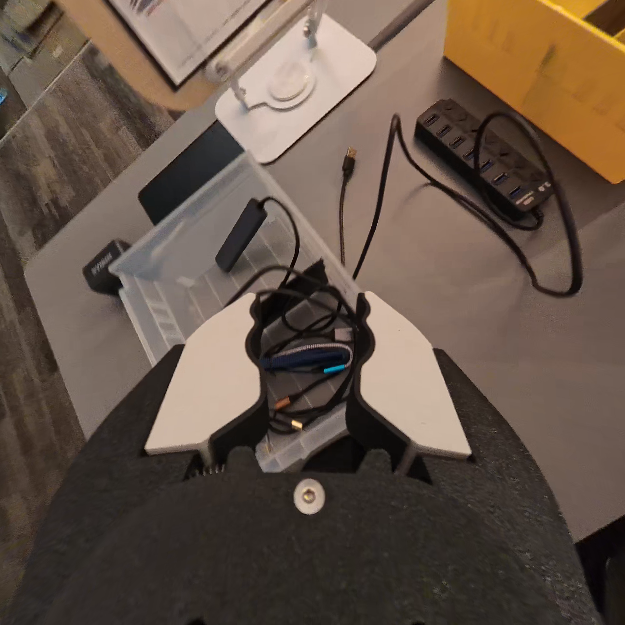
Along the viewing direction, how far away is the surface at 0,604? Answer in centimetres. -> Its depth is about 127.0 cm.
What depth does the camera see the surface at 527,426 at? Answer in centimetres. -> I'd estimate 26.7 cm.
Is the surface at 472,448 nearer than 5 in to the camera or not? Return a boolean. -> true
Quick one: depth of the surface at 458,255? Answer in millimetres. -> It's roughly 308 mm from the lens.
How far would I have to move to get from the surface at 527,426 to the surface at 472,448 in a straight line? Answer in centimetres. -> I get 28.6 cm.
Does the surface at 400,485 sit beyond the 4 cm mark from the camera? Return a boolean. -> true
